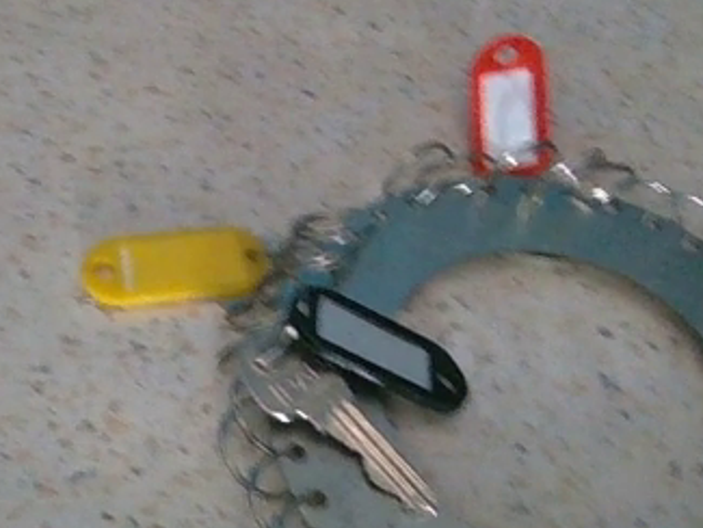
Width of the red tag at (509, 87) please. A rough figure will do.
around 0.02 m
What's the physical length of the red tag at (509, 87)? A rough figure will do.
around 0.04 m
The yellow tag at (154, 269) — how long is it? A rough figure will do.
around 0.05 m
